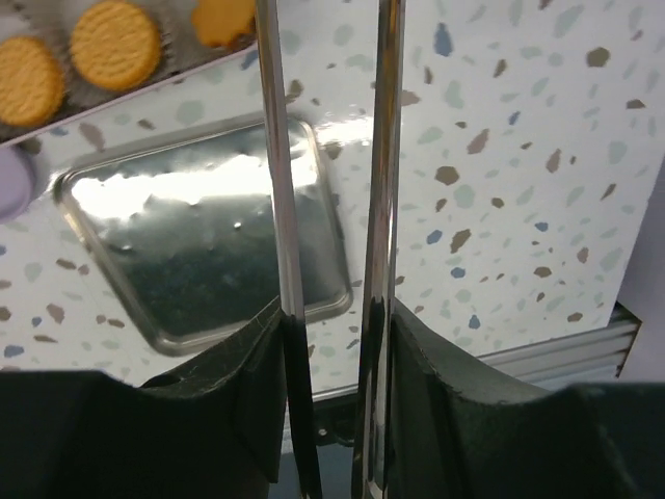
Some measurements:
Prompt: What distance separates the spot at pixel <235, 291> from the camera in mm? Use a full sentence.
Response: Measured from the camera, the spot at pixel <235, 291> is 357 millimeters away.

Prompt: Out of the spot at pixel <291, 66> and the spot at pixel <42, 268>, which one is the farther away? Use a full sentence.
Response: Of the pair the spot at pixel <291, 66> and the spot at pixel <42, 268>, the one farther out is the spot at pixel <42, 268>.

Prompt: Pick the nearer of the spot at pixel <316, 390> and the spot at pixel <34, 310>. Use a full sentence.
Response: Of the spot at pixel <316, 390> and the spot at pixel <34, 310>, the shallower in depth is the spot at pixel <34, 310>.

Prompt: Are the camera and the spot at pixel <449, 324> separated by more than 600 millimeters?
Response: No

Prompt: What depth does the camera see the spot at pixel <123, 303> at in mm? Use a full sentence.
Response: The range from the camera to the spot at pixel <123, 303> is 342 millimeters.

